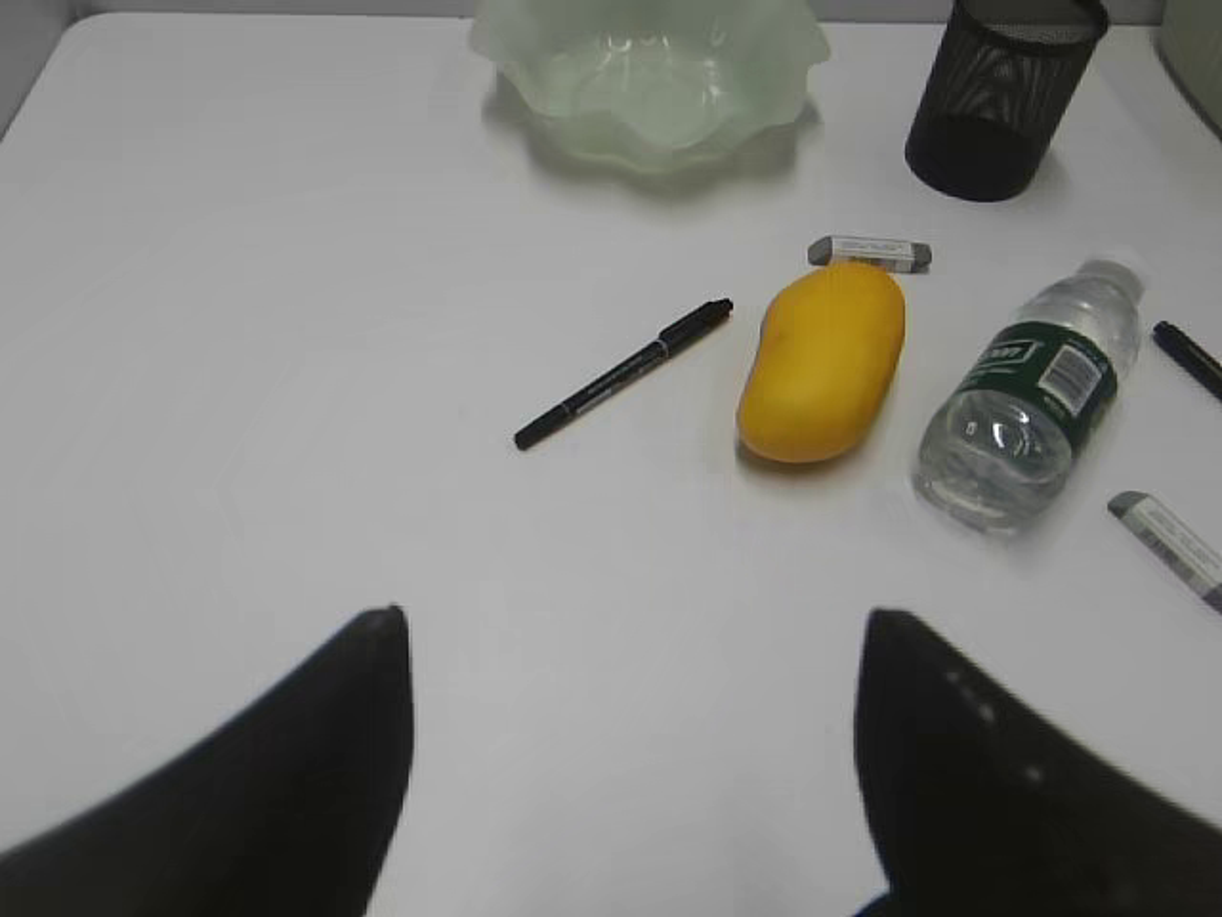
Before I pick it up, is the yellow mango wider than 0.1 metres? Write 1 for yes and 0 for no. 0
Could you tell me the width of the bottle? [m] 0.055
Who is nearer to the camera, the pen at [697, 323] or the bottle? bottle
